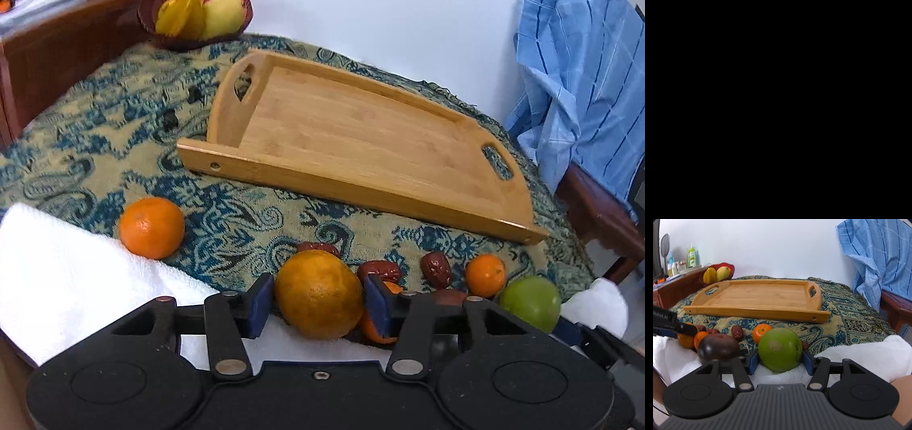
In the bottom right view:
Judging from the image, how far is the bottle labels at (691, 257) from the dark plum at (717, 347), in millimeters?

877 millimeters

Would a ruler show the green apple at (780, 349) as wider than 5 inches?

No

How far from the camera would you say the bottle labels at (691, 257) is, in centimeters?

About 59.2 centimeters.

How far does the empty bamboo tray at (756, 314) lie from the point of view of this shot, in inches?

Roughly 9.6 inches.

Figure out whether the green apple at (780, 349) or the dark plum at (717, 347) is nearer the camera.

The green apple, I think.

